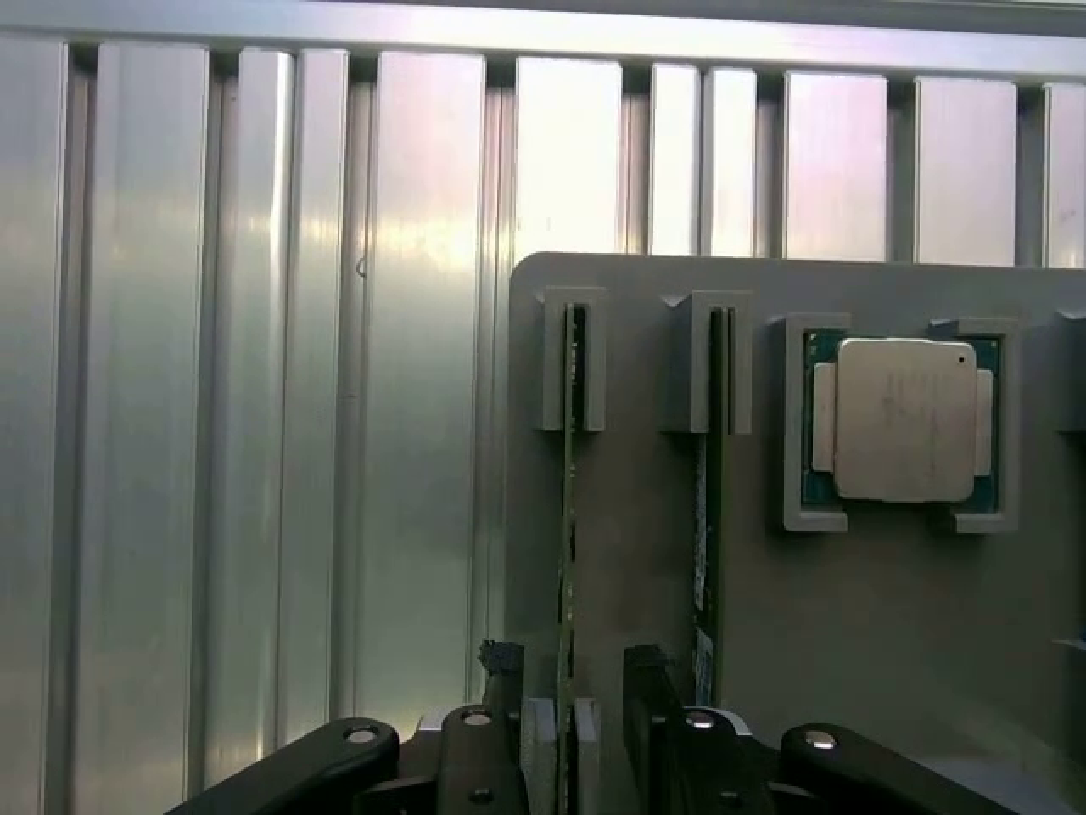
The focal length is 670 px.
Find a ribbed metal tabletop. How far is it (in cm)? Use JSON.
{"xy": [255, 425], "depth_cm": 19.1}
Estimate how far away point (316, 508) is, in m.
0.190
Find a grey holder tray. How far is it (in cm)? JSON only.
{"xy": [643, 562], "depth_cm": 18.5}
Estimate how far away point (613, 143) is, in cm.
19.5
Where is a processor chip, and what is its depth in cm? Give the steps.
Pixel: (901, 416)
Edges: (805, 417), (997, 424)
Span in the image = √((997 − 805)² + (424 − 417)²) = 192 px
Actual span ≈ 5.2 cm
Depth = focal length × actual span / span in the image = 670 × 5.2 / 192 = 18.1 cm
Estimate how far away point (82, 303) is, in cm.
18.9
